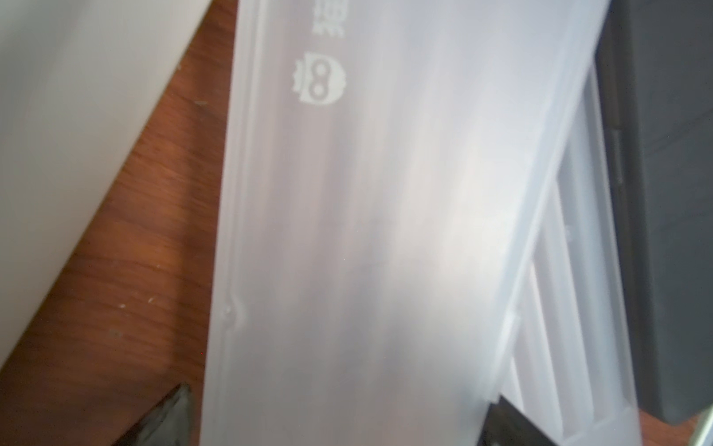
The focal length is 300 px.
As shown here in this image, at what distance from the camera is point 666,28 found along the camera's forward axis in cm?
9.7

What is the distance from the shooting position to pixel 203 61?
87 mm

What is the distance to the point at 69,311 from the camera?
89 millimetres

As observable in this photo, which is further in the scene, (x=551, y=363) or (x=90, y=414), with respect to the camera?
(x=551, y=363)

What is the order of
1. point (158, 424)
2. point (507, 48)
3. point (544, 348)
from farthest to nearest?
point (544, 348) > point (507, 48) > point (158, 424)

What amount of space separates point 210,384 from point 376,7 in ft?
0.41

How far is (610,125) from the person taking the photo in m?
0.10

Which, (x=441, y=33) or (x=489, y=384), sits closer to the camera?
(x=441, y=33)

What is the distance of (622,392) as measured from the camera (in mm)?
125

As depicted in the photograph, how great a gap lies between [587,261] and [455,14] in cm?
9.2

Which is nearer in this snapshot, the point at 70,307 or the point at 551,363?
the point at 70,307

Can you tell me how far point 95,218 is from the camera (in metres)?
0.09

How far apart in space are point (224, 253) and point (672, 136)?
0.15 m

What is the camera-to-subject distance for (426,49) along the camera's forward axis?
0.282 feet

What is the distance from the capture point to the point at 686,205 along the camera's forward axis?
0.360 ft

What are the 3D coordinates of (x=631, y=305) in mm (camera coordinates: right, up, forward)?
(99, -28, 116)

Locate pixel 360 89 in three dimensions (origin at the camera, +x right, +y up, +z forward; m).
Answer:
(0.001, 0.036, 0.087)

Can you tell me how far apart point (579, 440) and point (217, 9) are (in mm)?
193

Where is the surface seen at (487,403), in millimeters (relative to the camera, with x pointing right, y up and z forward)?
(36, -47, 87)

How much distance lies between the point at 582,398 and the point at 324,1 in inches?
6.29

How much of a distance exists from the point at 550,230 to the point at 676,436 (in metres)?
0.15

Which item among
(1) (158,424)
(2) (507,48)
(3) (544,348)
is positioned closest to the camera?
(1) (158,424)

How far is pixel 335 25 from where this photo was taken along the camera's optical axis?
3.32 inches
